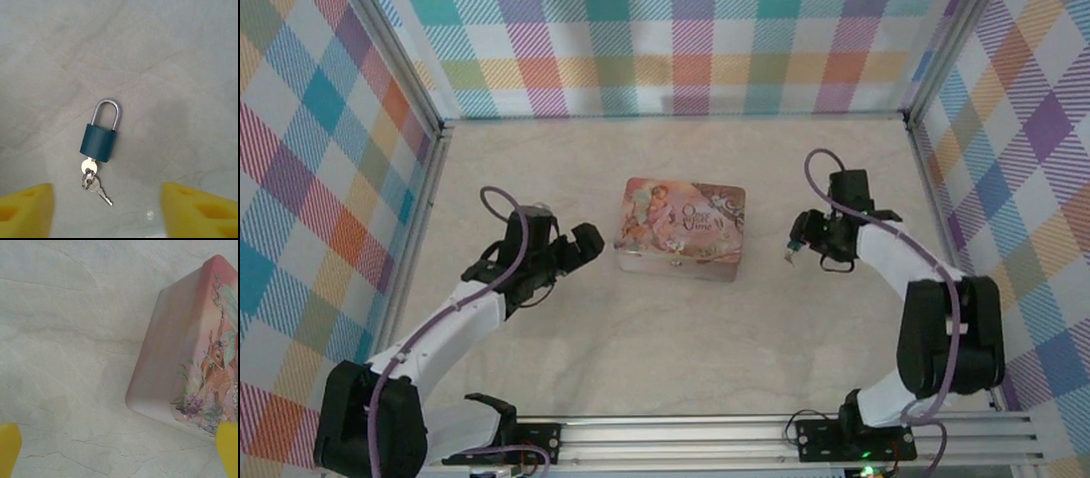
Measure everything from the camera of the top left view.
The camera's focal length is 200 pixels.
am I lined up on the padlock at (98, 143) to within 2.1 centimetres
Yes.
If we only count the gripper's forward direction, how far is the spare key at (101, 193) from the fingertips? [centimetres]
About 5.0 centimetres.
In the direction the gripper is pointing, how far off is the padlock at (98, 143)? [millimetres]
About 58 millimetres.
